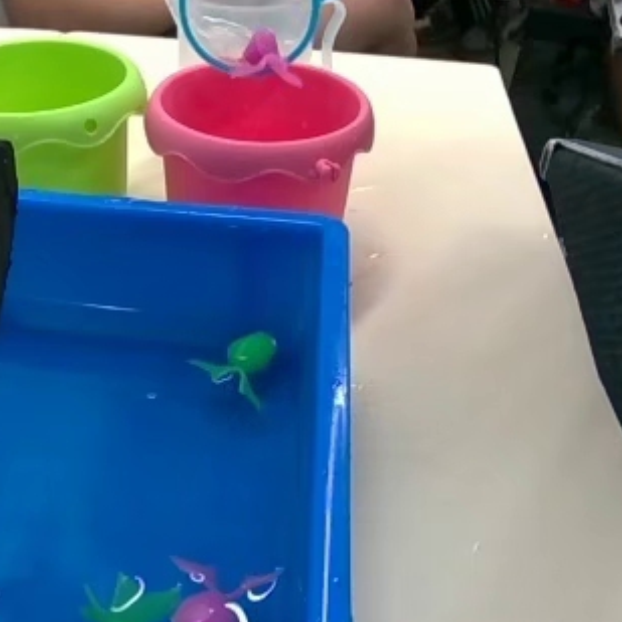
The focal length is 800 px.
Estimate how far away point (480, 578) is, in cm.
27.9
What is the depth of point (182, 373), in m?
0.347
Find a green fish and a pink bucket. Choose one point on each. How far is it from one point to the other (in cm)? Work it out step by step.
Green fish: at (252, 353), depth ~ 33.9 cm
Pink bucket: at (264, 149), depth ~ 35.3 cm
Offset in the image plane ~ 8.8 cm
Depth offset = 35.3 - 33.9 = 1.4 cm
Straight-line distance = sqrt(offset in the image plane**2 + depth offset**2) = sqrt(8.8**2 + 1.4**2) = 8.9 cm
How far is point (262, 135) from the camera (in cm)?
44.4
